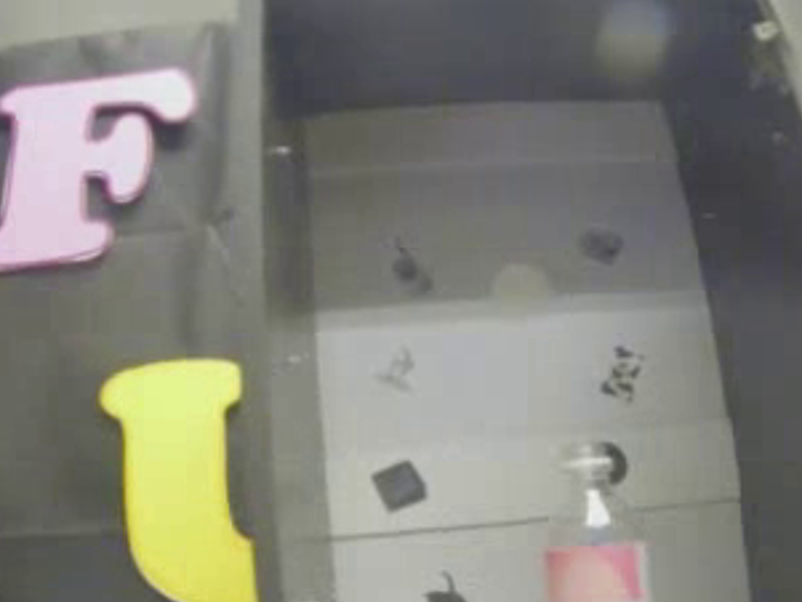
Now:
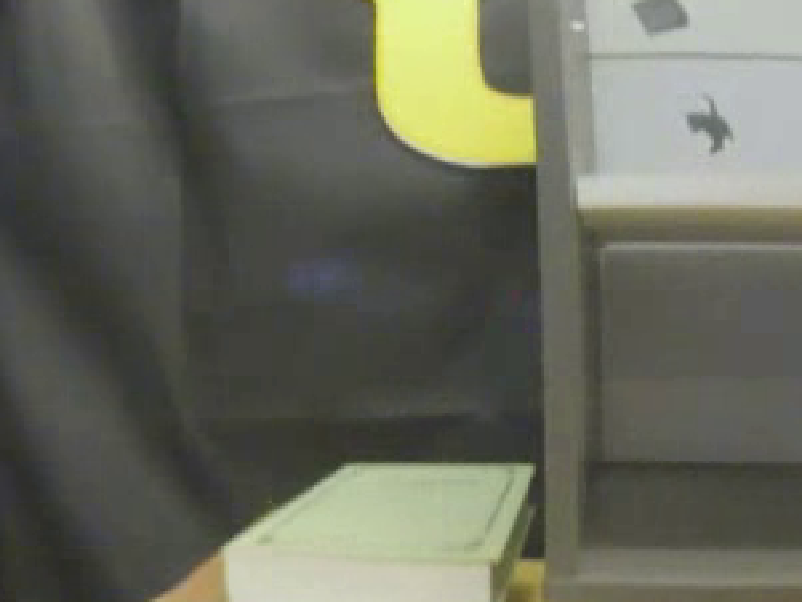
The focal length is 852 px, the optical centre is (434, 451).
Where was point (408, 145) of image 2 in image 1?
[161, 592]
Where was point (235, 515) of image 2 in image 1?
out of view
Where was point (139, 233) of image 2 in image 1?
out of view
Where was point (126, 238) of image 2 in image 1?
out of view
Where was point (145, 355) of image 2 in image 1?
out of view
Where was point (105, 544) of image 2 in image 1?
out of view
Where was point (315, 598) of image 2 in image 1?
out of view
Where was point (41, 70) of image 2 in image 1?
out of view
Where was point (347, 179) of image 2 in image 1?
out of view
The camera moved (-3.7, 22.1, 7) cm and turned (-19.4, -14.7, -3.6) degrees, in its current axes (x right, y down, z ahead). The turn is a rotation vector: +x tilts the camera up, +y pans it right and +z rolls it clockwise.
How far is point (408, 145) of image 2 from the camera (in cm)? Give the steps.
Same point in image 1: (161, 592)
Lens distortion: too large to triangulate
Estimated depth ≈ 87.4 cm
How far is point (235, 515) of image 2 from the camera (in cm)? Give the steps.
Same point in image 1: out of view, so can't triangulate
Estimated depth ≈ 100.4 cm
